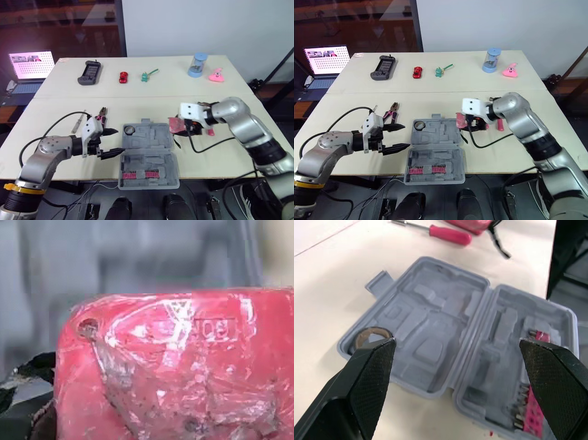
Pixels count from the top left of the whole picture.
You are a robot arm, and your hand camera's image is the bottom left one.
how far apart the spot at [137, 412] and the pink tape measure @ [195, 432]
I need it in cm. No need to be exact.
About 1 cm

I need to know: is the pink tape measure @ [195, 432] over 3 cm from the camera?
Yes

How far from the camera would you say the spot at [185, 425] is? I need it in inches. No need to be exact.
About 3 in

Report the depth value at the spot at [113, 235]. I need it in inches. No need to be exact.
About 8 in

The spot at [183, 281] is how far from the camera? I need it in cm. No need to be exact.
About 20 cm

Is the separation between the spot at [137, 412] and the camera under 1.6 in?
No

